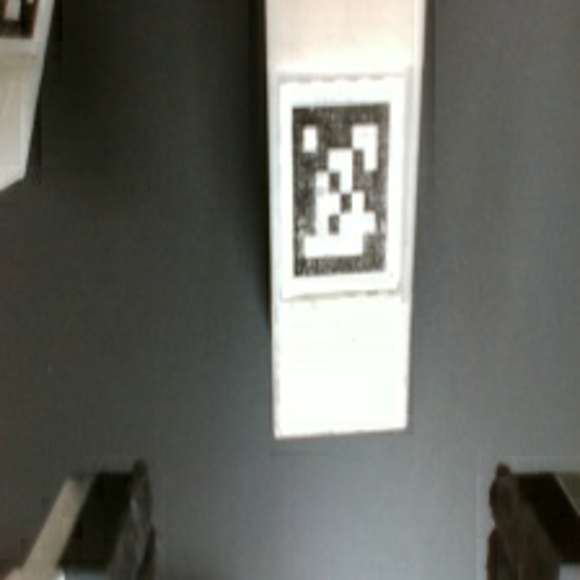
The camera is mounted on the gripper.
Give me the direct distance from the dark worktop at [130, 312] to the leg at [343, 221]. (Unit: millimeters) Roughly is fine.
65 mm

Give me the direct distance from the spot at [519, 76] to the spot at [99, 172]. (Unit: millimeters) Roughly is fine.
115 mm

Give me the direct distance from the spot at [449, 34] to the spot at [283, 384]. (Unit: millimeters) Roughly is fine.
69 mm

Give me the direct distance from the spot at [84, 418] to the spot at [343, 327]. (Unit: millimeters) Roughly is fine.
81 mm

Estimate depth: the leg at [343, 221]. (Unit: millimeters) Roughly is fine.
86 mm

Given 200 mm, is the dark worktop at [130, 312] nearer the camera than that? Reply YES or NO.
YES

If I'm looking through this camera, how far away is the spot at [283, 384], in millimeters? Roughly is fine.
91 mm

Less than 60 mm from the camera: is that where the spot at [519, 76] is? Reply YES or NO.
NO

